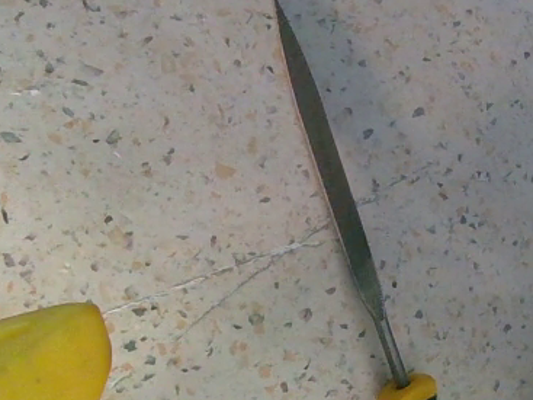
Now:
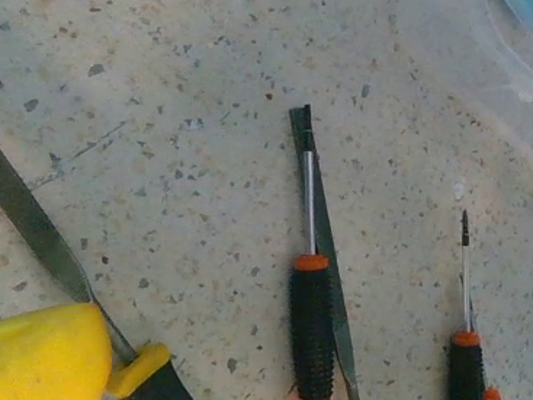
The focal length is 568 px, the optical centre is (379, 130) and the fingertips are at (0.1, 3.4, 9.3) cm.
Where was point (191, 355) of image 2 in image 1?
[442, 394]
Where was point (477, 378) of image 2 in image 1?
out of view
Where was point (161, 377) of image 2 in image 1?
out of view
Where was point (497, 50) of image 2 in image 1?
out of view
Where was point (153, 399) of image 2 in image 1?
out of view
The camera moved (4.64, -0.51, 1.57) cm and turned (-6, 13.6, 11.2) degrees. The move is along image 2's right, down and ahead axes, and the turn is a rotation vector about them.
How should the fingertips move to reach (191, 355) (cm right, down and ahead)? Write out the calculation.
Same point in image 1: (442, 394)
Lens distortion: small
Without the rotation = (442, 394) rotated by (6, -13.6, -11.2) degrees = (350, 320)
Disparity in x = 350 − 191 = 159 px
Pixels from centre = 350 − 379 = -29 px
Depth = (focal length × move right − pixels from centre × move ahead) / disparity = (568 × 4.64 − (-29) × 1.57) / 159 = (2635.52 − (-45.53)) / 159 = 2681.05 / 159 = 16.9 cm
Right of the camera = (x − centre x) × depth / focal length = (191 − 379) × 16.9 / 568 = -5.6 cm
Down from the camera = (y − centre y) × depth / focal length = (355 − 130) × 16.9 / 568 = 6.7 cm
From the fingertips = (right, down, depth) − fingertips = (-5.6, 6.7, 16.9) − (0.1, 3.4, 9.3) = (-5.7, 3.3, 7.6) cm
Between the fingers? no
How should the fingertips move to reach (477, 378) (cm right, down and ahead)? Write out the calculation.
Same point in image 1: out of view, so can't triangulate
Depth by eye ≈ 22.6 cm
Right of the camera = (x − centre x) × depth / focal length = (477 − 379) × 22.6 / 568 = 3.9 cm
Down from the camera = (y − centre y) × depth / focal length = (378 − 130) × 22.6 / 568 = 9.9 cm
From the fingertips = (right, down, depth) − fingertips = (3.9, 9.9, 22.6) − (0.1, 3.4, 9.3) = (3.8, 6.5, 13.3) cm
Between the fingers? no
